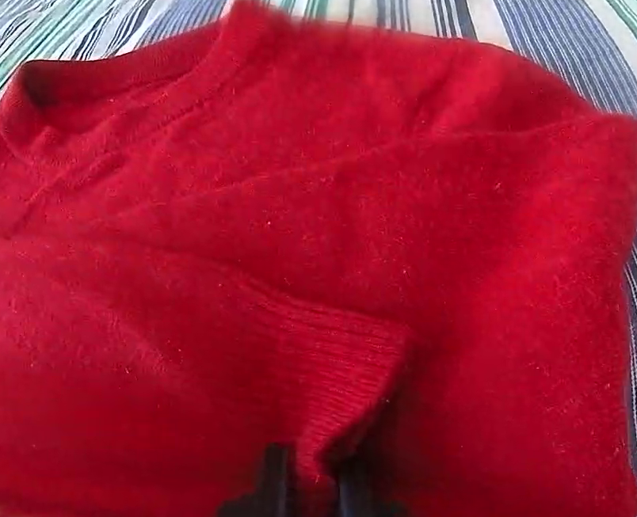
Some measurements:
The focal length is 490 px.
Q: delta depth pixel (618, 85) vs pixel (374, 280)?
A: 1.5 inches farther.
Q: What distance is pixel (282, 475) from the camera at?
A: Looks like 3.5 inches.
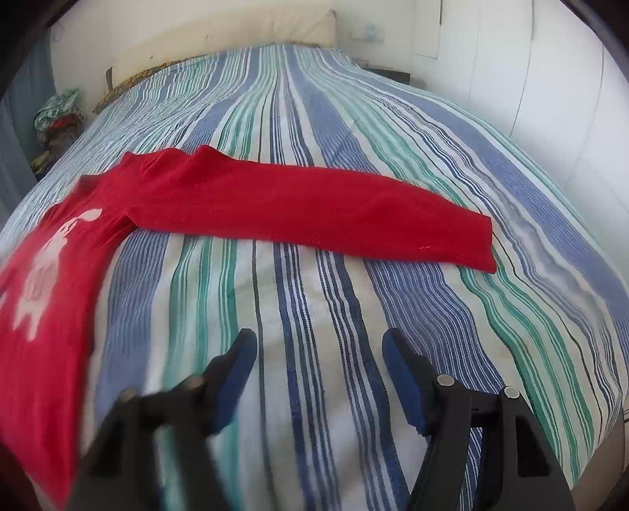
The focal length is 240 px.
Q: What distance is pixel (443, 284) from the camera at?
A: Looks like 5.1 inches.
